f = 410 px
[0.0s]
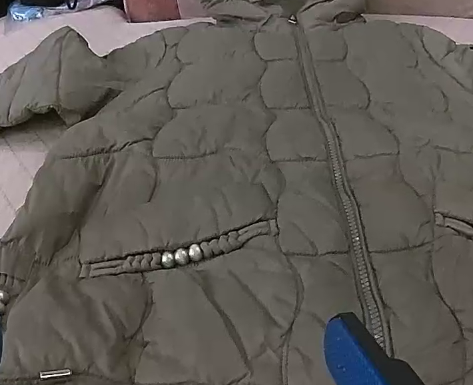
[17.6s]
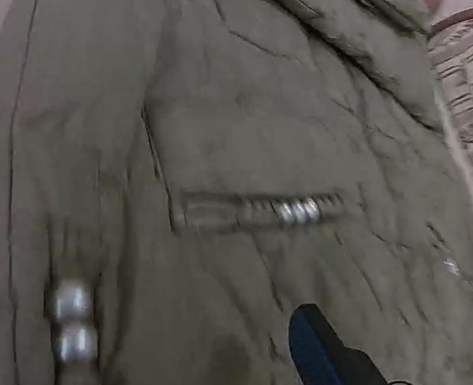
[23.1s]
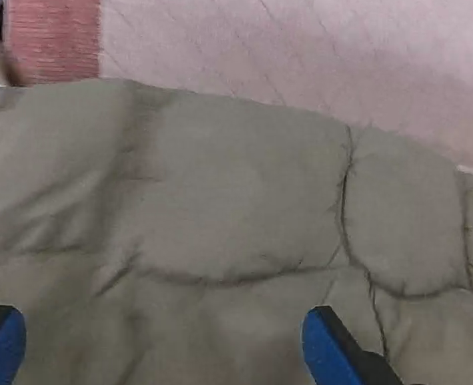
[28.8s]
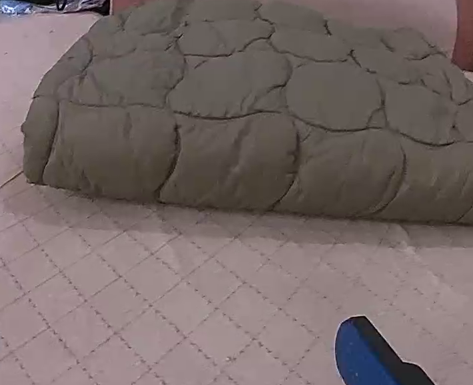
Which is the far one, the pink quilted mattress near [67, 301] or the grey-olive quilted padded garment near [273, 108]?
That's the grey-olive quilted padded garment.
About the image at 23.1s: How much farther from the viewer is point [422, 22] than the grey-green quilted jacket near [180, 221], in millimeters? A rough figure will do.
It's 196 millimetres farther away.
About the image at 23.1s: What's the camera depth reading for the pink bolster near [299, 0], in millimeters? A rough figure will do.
Roughly 322 millimetres from the viewpoint.
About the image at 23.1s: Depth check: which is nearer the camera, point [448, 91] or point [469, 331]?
Point [469, 331] is closest.
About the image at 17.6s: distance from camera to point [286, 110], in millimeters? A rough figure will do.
Depth: 210 millimetres.
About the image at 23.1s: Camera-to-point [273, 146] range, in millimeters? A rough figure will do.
180 millimetres, roughly.
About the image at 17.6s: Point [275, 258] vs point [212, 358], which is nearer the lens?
Point [212, 358] is closer.
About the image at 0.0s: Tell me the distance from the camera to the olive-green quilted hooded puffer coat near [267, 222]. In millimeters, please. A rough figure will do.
I'd estimate 280 millimetres.
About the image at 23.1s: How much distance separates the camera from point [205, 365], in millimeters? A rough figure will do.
125 millimetres.
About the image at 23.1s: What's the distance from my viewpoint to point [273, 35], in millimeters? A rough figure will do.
Close to 335 millimetres.
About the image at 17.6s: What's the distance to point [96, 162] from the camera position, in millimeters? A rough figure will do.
Roughly 118 millimetres.
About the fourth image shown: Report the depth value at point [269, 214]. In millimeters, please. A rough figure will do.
Point [269, 214] sits about 374 millimetres away.
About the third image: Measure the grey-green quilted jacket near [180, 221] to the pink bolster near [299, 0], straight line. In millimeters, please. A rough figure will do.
About 254 millimetres apart.
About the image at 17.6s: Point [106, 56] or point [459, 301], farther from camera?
Point [459, 301], I'd say.
